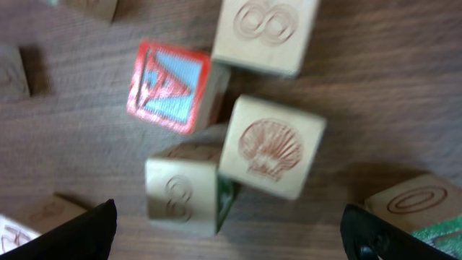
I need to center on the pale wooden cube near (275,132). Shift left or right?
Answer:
Hmm, right.
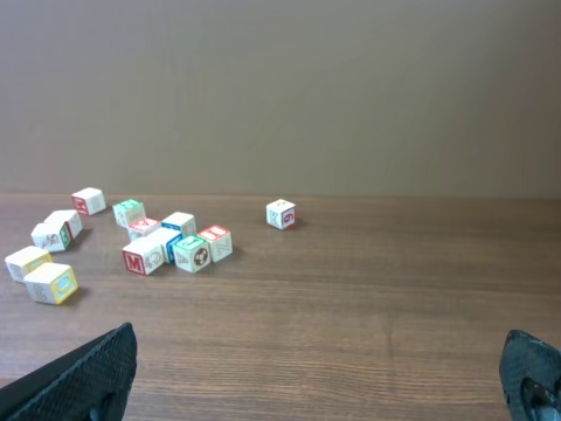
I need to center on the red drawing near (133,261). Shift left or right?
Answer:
Hmm, left.
